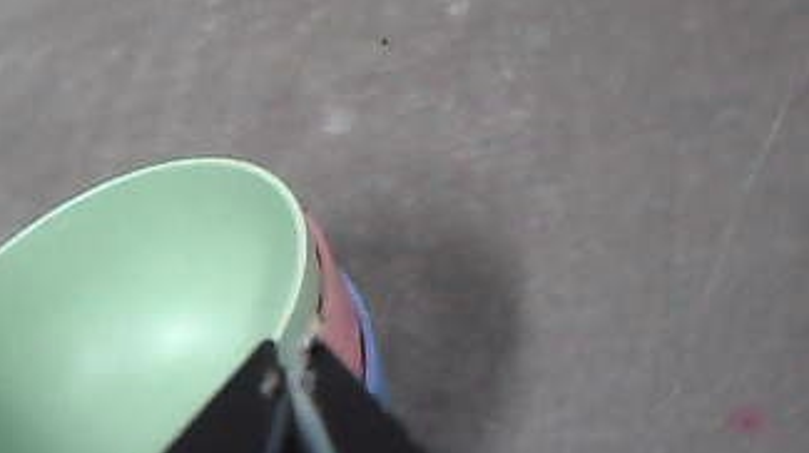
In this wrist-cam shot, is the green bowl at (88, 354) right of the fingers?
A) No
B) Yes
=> A
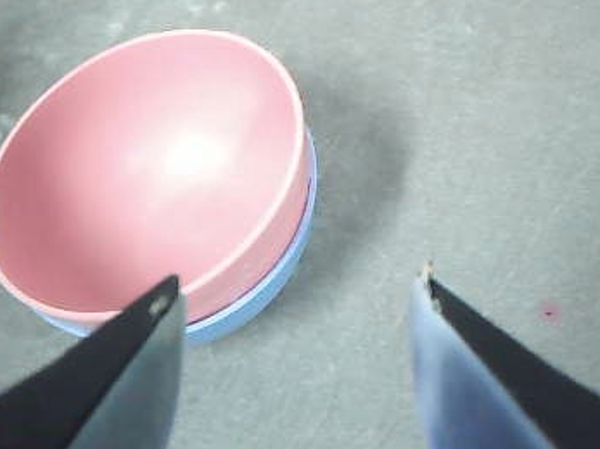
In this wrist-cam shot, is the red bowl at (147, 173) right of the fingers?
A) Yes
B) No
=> B
